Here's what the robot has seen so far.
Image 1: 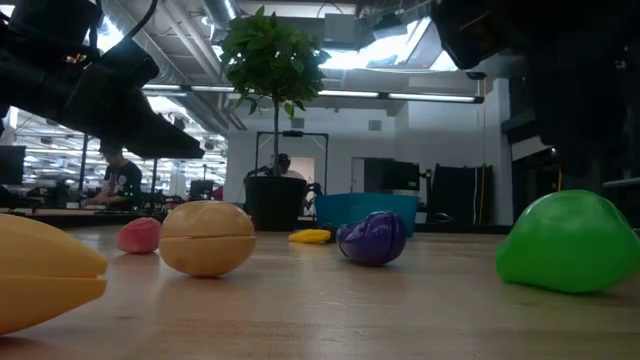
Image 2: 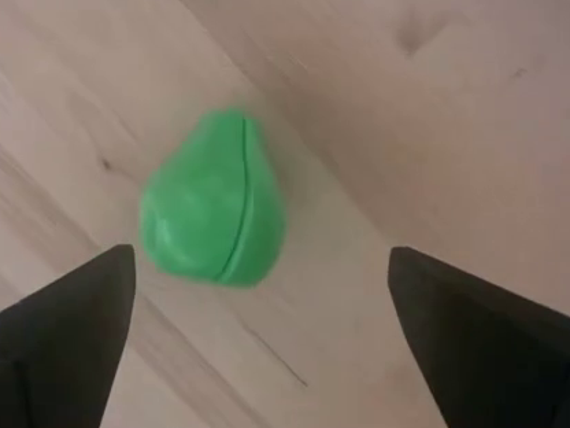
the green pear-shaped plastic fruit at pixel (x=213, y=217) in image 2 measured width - 5 cm
